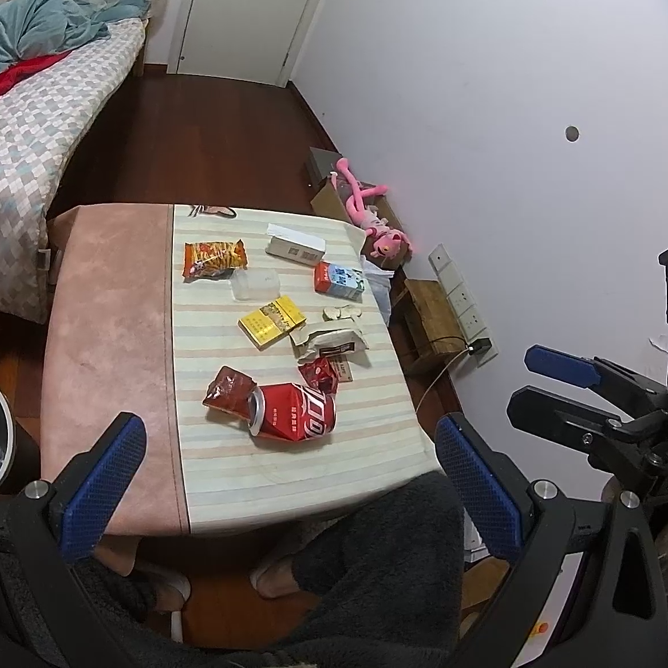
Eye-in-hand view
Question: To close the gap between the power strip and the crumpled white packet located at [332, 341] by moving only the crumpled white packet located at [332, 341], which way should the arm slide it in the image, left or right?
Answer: right

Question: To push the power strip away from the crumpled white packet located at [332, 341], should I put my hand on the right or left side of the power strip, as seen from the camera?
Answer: left

